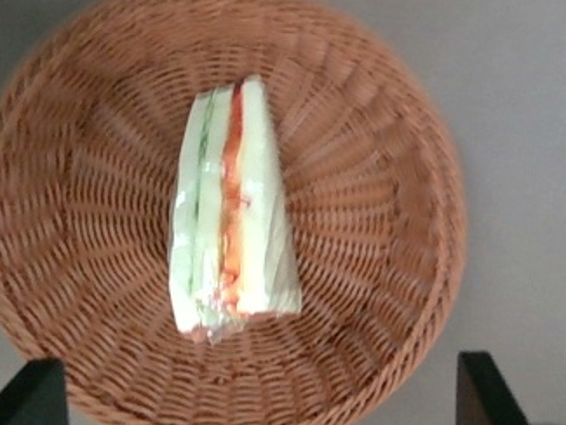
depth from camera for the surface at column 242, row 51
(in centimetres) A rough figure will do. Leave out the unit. 42
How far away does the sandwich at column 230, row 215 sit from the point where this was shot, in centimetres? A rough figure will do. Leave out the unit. 37
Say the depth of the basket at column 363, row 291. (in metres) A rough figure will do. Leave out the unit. 0.46
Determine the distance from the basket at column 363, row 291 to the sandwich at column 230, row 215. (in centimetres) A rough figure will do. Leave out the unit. 13
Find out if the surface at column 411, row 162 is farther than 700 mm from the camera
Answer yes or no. No
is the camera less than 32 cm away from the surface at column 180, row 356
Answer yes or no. No
